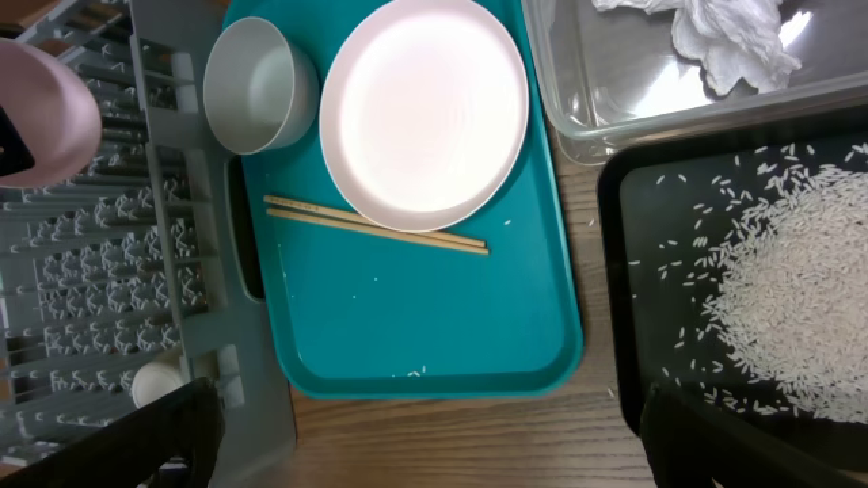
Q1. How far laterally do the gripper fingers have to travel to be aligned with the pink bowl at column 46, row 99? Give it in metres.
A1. 0.268 metres left.

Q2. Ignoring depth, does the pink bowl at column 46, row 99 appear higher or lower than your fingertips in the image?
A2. Higher.

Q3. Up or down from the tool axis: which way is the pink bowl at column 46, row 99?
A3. Up.

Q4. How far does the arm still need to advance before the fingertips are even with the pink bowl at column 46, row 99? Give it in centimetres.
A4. About 24.3 centimetres.

